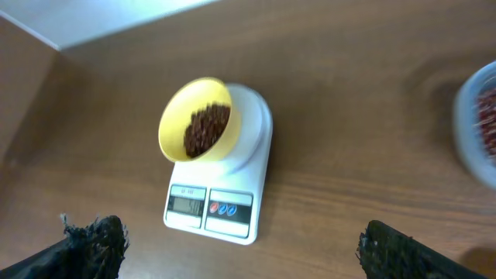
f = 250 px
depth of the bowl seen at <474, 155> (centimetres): 19
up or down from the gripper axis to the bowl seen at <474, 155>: down
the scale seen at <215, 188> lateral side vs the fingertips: left
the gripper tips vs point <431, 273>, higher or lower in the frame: higher
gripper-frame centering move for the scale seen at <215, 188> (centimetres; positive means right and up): (-4, -14)
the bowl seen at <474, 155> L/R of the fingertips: right
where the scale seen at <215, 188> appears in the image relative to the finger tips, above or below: above
